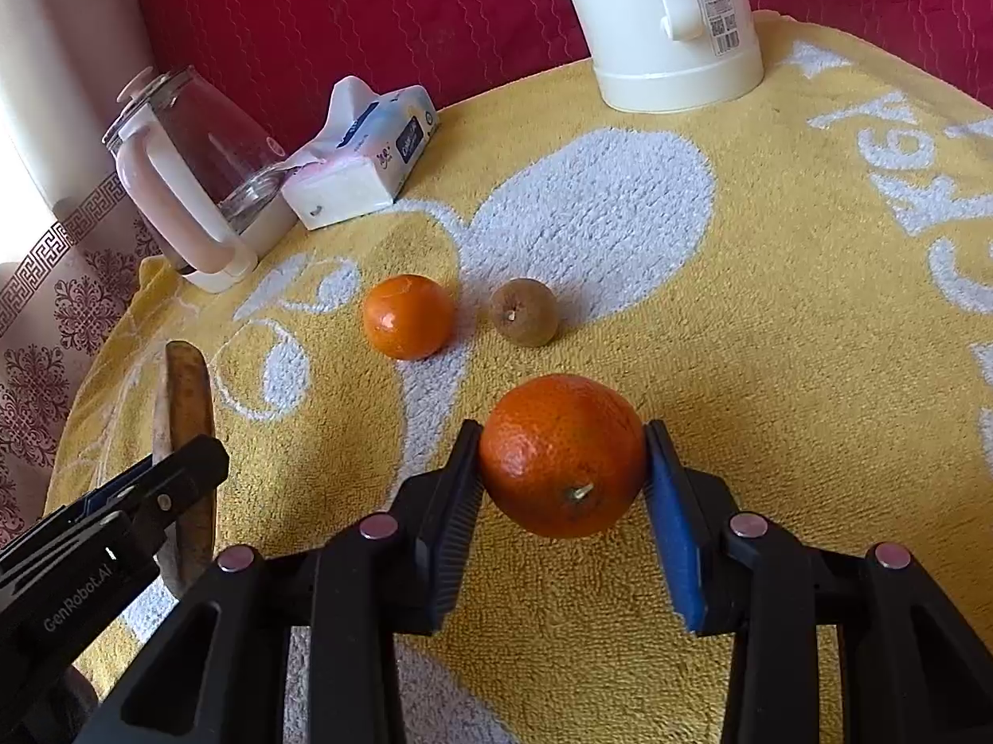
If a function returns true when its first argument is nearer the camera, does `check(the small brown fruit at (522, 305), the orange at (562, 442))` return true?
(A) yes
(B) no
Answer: B
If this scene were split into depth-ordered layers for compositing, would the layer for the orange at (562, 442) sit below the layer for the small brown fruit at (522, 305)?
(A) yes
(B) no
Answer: B
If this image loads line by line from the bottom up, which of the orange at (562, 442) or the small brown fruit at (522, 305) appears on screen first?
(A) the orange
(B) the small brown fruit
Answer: A
